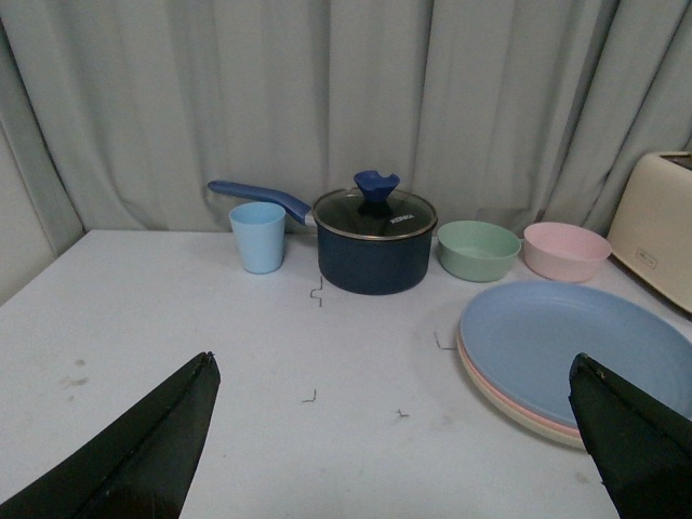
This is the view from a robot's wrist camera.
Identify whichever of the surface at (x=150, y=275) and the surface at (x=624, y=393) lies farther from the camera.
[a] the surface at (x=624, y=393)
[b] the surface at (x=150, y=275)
[b] the surface at (x=150, y=275)
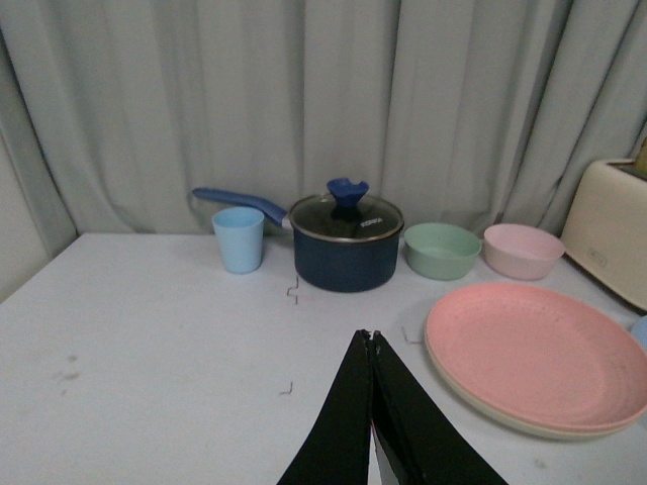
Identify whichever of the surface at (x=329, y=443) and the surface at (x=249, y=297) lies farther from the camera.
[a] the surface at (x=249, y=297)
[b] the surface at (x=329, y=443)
[a] the surface at (x=249, y=297)
